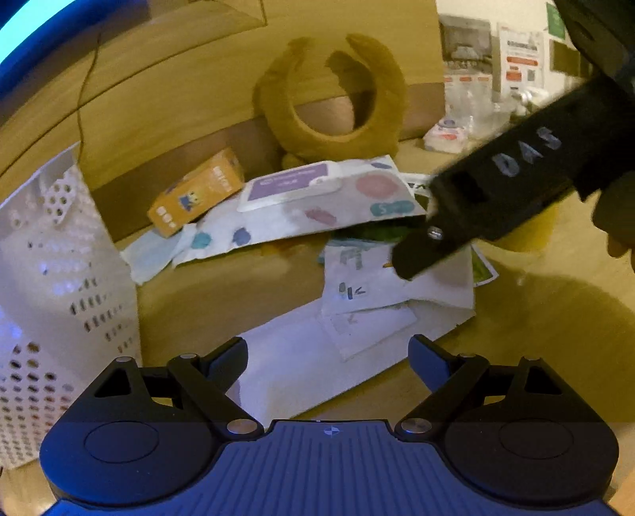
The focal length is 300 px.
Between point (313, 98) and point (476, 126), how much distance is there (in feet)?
0.82

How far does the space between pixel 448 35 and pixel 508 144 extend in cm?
47.1

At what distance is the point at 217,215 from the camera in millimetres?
288

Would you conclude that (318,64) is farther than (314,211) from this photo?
Yes

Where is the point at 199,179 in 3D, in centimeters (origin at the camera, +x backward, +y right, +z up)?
(-28.6, -13.9, 9.6)

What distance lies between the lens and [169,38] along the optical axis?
8.90 inches

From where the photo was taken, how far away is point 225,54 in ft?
0.87

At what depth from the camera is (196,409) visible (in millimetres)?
67

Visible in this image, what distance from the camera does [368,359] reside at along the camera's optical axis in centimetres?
16.4

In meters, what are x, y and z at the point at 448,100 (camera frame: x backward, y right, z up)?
(-0.384, 0.187, 0.264)

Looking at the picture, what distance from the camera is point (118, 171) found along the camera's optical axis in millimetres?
299

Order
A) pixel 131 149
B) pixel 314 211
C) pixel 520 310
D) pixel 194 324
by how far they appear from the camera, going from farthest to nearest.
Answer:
pixel 131 149 > pixel 314 211 > pixel 194 324 > pixel 520 310

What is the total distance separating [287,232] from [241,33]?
0.25 meters

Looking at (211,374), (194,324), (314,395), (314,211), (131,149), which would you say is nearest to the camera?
(211,374)

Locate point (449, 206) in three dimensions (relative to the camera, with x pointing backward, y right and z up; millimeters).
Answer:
(-78, 34, 17)

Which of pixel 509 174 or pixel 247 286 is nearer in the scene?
pixel 509 174

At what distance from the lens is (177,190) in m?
0.29

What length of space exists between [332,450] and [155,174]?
389 millimetres

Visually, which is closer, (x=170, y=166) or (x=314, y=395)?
(x=314, y=395)

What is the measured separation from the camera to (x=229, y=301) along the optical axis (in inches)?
9.00

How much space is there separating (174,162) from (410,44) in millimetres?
359

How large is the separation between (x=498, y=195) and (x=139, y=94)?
14.98 inches

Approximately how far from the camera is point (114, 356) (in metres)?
0.15
